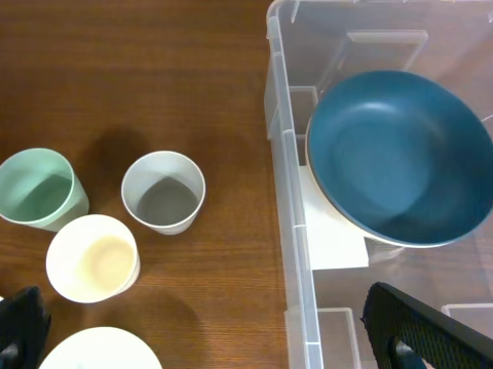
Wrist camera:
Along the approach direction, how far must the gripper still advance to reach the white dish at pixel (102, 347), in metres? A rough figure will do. 0.15m
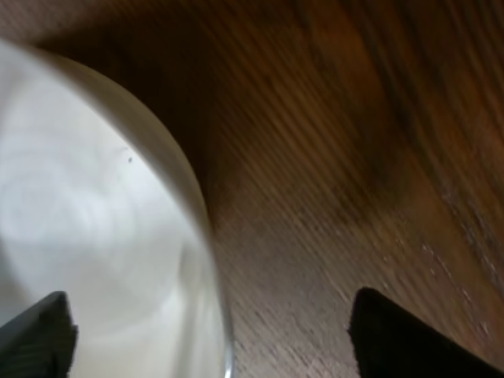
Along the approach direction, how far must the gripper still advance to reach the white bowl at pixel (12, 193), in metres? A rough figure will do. 0.03m
